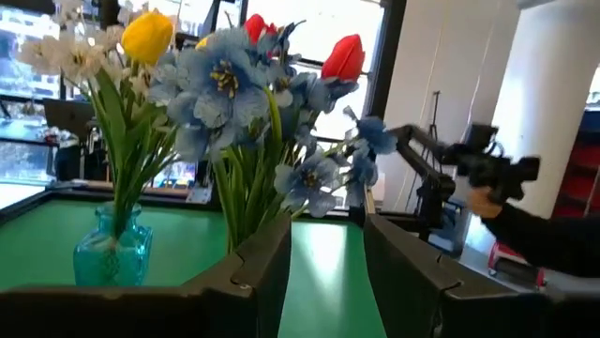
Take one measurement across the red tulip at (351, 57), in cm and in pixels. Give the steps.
True span ≈ 2.6 cm
Endpoints: (331, 55), (364, 59)
Apparent span = √((364 − 331)² + (59 − 55)²) = 33 px
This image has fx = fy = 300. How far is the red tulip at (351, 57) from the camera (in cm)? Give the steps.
Depth = focal length × true span ÷ apparent span = 300 × 2.6 ÷ 33 = 23.6 cm
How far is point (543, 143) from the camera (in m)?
2.696
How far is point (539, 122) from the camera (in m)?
2.679
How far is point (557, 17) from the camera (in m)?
2.530
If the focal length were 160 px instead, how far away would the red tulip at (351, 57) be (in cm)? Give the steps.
Depth = focal length × true span ÷ apparent span = 160 × 2.6 ÷ 33 = 12.6 cm
